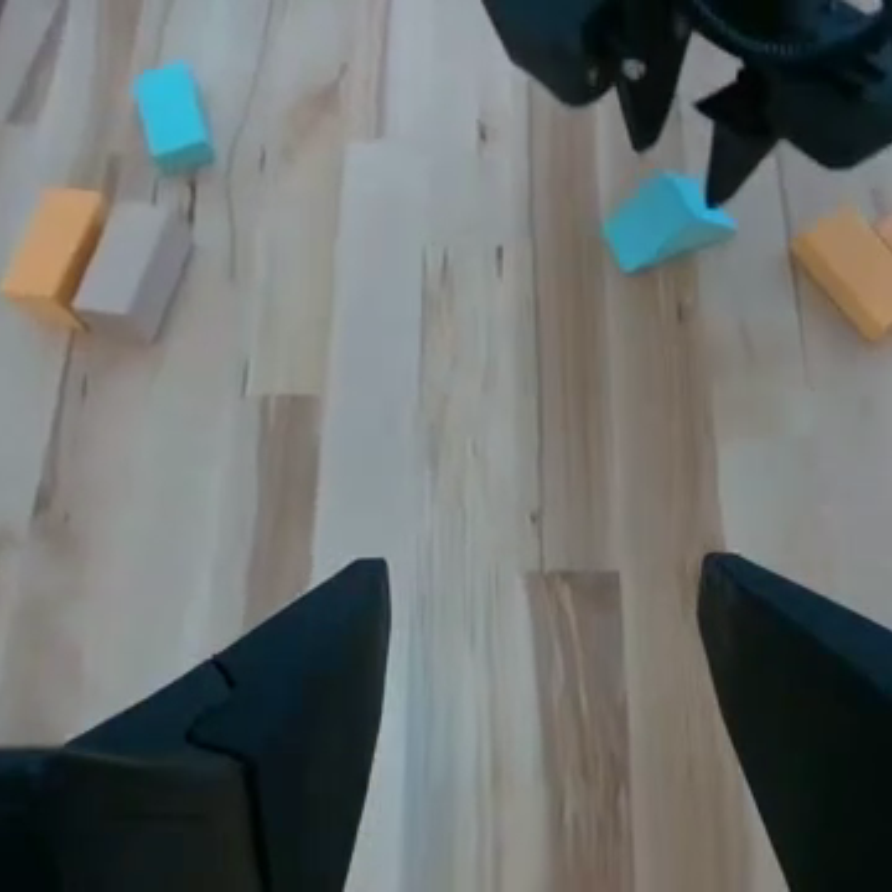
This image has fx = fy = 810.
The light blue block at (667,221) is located 30.0 cm from the end effector's fingertips.
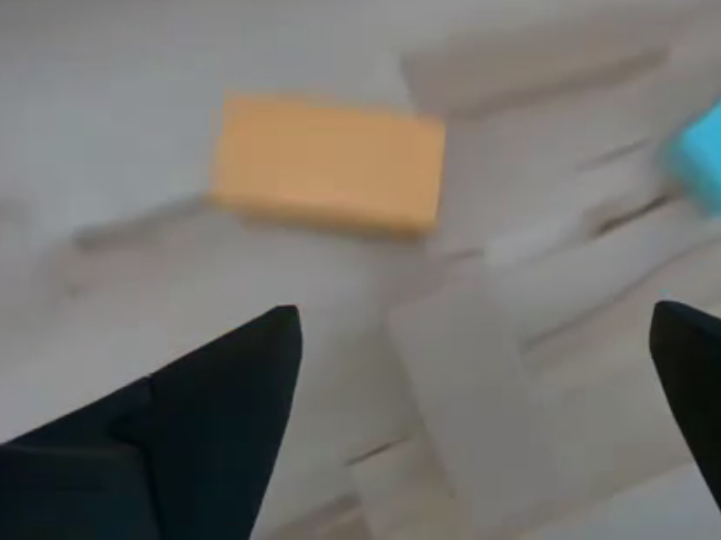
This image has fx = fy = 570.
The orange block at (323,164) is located 6.9 cm from the end effector's fingertips.
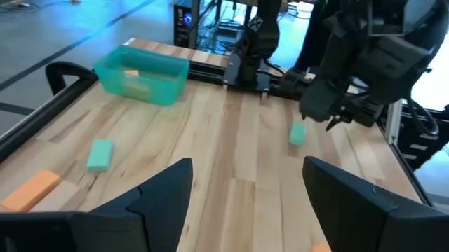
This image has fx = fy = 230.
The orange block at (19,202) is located 33.4 cm from the end effector's fingertips.
